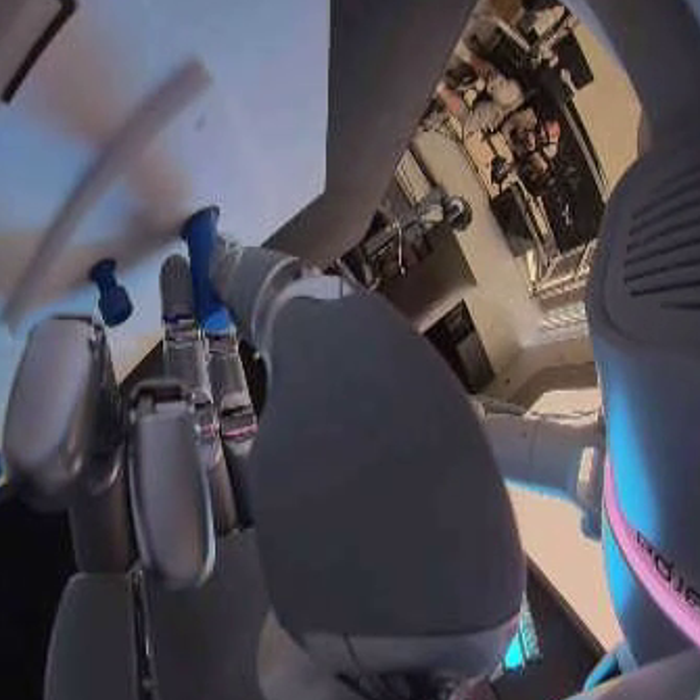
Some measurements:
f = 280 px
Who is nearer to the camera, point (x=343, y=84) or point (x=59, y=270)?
point (x=59, y=270)
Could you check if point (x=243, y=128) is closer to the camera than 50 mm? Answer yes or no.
No.
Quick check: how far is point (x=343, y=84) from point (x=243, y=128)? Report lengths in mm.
60
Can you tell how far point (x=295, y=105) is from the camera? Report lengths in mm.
108
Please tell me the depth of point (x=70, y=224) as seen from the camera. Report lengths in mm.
56
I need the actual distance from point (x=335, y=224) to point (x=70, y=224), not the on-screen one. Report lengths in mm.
315
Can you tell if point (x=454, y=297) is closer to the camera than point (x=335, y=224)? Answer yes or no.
No.
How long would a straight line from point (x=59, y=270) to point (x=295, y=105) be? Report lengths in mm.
113
